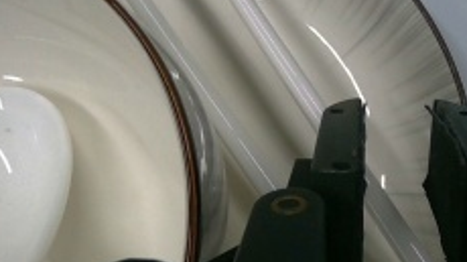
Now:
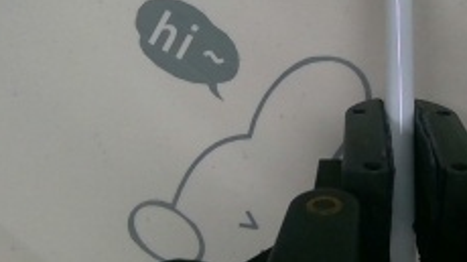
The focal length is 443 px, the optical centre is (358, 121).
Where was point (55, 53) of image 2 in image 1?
out of view
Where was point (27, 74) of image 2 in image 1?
out of view
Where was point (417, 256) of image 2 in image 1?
on the gripper
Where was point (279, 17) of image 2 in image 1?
out of view
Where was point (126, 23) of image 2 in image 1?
out of view
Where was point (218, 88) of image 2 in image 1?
out of view
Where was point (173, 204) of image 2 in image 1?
out of view
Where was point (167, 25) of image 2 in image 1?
out of view
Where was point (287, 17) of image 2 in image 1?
out of view
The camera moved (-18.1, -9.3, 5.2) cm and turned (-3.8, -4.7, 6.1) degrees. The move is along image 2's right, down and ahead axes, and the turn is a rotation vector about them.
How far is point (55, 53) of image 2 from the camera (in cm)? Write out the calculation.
Same point in image 1: out of view, so can't triangulate
Estimated depth ≈ 12.0 cm
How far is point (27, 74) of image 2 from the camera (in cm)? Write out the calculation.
Same point in image 1: out of view, so can't triangulate
Estimated depth ≈ 12.0 cm
